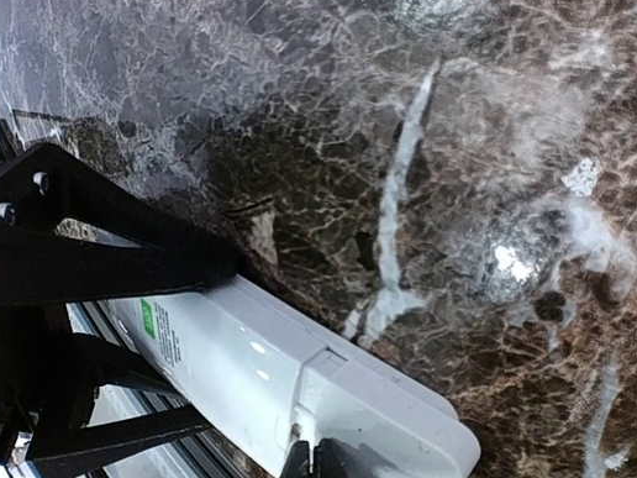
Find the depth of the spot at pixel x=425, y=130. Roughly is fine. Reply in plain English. The scene depth at the spot at pixel x=425, y=130 is 73 mm.
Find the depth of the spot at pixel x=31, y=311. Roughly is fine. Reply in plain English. The scene depth at the spot at pixel x=31, y=311 is 126 mm.
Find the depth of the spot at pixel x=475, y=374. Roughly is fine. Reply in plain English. The scene depth at the spot at pixel x=475, y=374 is 79 mm.
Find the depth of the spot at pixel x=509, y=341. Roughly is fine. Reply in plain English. The scene depth at the spot at pixel x=509, y=341 is 72 mm.
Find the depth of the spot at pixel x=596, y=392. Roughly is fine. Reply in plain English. The scene depth at the spot at pixel x=596, y=392 is 62 mm.
